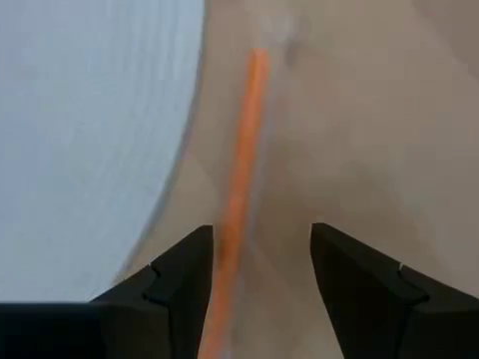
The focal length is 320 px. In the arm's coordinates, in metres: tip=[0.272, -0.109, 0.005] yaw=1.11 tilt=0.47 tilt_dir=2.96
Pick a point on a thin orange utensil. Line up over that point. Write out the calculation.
Thin orange utensil: pixel (243, 150)
Where the gripper would land: (262, 233)
Offset right in the picture ≈ -0.008 m
Offset up in the picture ≈ 0.031 m
Picture right, in the arm's axes = (cos(yaw), sin(yaw)) = (cos(1.11), sin(1.11)) = (0.445, 0.896)
Picture up, in the arm's axes = (-sin(yaw), cos(yaw)) = (-0.896, 0.445)
Move = offset right × picture right + offset up × picture up = -0.008 × (0.445, 0.896) + 0.031 × (-0.896, 0.445) = (-0.031, 0.007) m
Target = tip + move = (0.272, -0.109) + (-0.031, 0.007) = (0.241, -0.102) m
Distance to move = √((-0.031)² + 0.007²) = 0.032 m
Lined up before moving (within 0.02 m)? 0.032 ≥ 0.02, so no
